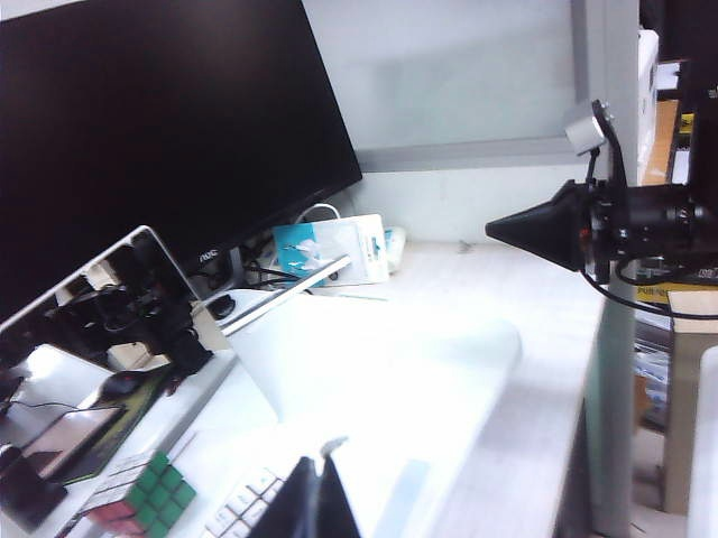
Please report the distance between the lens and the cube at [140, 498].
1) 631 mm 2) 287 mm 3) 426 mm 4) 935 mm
3) 426 mm
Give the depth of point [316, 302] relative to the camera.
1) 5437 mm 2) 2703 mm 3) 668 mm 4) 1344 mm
3) 668 mm
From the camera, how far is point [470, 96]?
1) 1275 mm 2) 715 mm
2) 715 mm
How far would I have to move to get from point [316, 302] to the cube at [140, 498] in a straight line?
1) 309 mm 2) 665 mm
1) 309 mm
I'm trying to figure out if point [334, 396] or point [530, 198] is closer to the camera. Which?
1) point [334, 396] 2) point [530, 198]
1) point [334, 396]
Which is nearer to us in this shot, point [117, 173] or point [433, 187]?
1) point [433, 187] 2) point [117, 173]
2) point [117, 173]
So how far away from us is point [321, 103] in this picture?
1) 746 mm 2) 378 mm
1) 746 mm
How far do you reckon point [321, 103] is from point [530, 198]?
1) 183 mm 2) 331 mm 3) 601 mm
2) 331 mm
